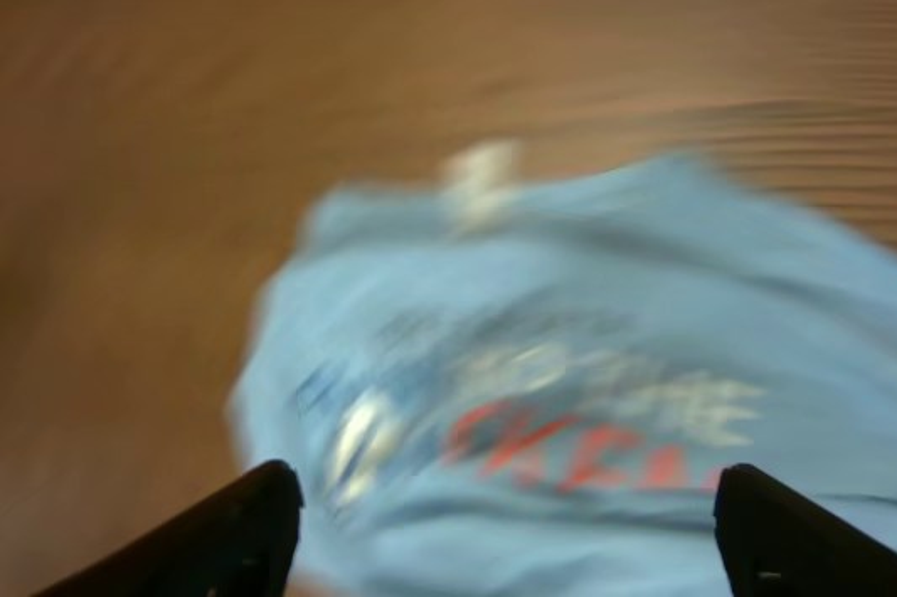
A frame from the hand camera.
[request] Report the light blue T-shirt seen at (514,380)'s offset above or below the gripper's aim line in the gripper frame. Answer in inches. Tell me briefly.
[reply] Move 5 inches down.
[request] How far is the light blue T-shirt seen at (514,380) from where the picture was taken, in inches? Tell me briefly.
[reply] About 14 inches.
